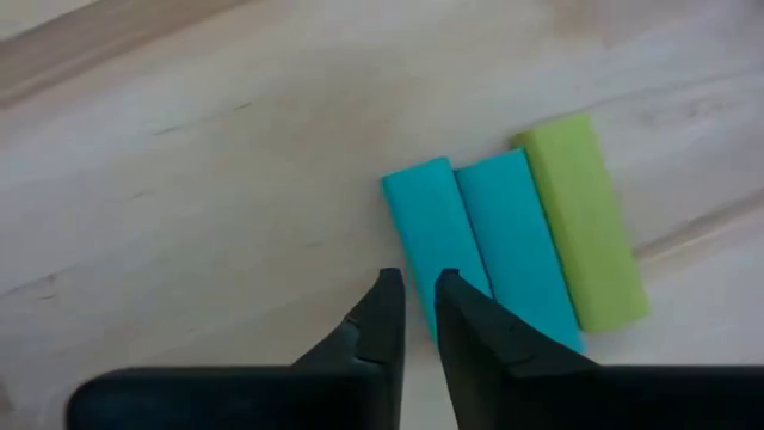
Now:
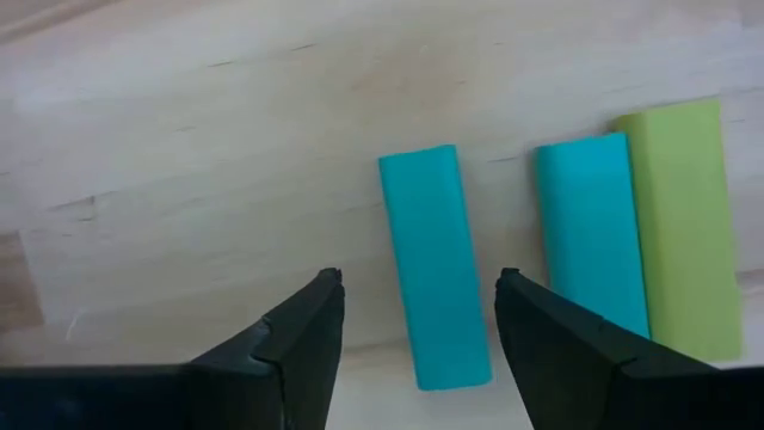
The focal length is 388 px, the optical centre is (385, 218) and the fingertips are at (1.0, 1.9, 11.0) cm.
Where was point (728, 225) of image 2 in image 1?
[617, 213]
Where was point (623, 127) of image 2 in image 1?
[520, 143]
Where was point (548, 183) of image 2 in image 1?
[469, 199]
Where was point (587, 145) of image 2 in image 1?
[494, 163]
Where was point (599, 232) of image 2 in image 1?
[518, 235]
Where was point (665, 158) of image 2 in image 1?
[558, 166]
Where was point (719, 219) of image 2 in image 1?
[609, 209]
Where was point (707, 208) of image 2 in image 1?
[598, 202]
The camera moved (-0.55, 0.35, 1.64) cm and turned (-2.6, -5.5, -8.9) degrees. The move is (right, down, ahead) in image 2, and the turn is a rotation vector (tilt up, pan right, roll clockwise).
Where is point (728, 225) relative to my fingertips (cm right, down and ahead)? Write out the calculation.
In image 1: (617, 213)
Lens distortion: small
With the camera's turn undone = (617, 213) rotated by (2.6, 5.5, 8.9) degrees = (670, 236)
Disparity in x = 670 - 728 = -58 px
Pixels from centre = 670 - 385 = 285 px
Depth = (focal length · move right - pixels from centre · move ahead) / disparity = (388 · (-0.55) - 285 · 1.64) / (-58) = (-213.4 - 467.4) / (-58) = -680.8 / (-58) = 11.7 cm
Right of the camera ≈ 10.5 cm
Down from the camera ≈ 0.2 cm
Offset = (right, down, depth) - fingertips = (10.5, 0.2, 11.7) - (1.0, 1.9, 11.0) = (9.5, -1.7, 0.7) cm
If I closed now, would that point be between the fingertips? no
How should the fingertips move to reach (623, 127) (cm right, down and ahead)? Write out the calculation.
In image 1: (520, 143)
Lens distortion: small
With the camera's turn undone = (520, 143) rotated by (2.6, 5.5, 8.9) degrees = (577, 147)
Disparity in x = 577 - 623 = -46 px
Pixels from centre = 577 - 385 = 192 px
Depth = (focal length · move right - pixels from centre · move ahead) / disparity = (388 · (-0.55) - 192 · 1.64) / (-46) = (-213.4 - 314.88) / (-46) = -528.28 / (-46) = 11.5 cm
Right of the camera = (x - centre x) · depth / focal length = (623 - 385) · 11.5 / 388 = 7.1 cm
Down from the camera = (y - centre y) · depth / focal length = (127 - 218) · 11.5 / 388 = -2.7 cm
Offset = (right, down, depth) - fingertips = (7.1, -2.7, 11.5) - (1.0, 1.9, 11.0) = (6.1, -4.6, 0.5) cm
If I closed now, would that point be between the fingertips? no
